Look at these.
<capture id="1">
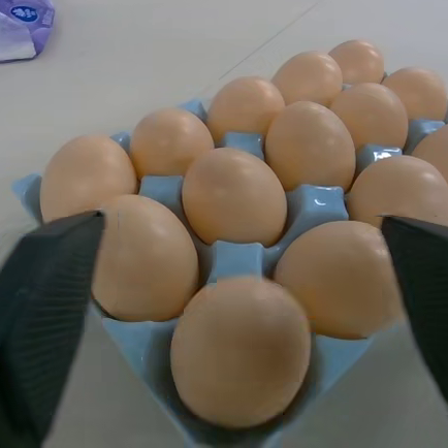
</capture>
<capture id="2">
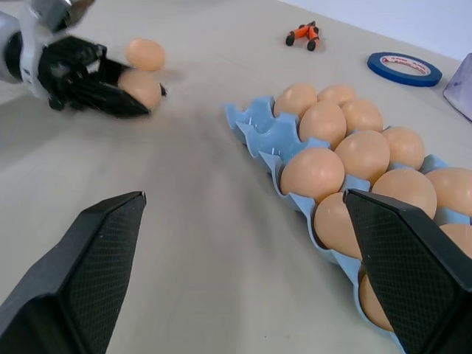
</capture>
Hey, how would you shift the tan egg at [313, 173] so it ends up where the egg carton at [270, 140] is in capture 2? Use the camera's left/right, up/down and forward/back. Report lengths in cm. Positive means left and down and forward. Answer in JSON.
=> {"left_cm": 2.2, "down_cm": -3.1, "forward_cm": 6.1}
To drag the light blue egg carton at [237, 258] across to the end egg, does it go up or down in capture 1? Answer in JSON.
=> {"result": "down"}
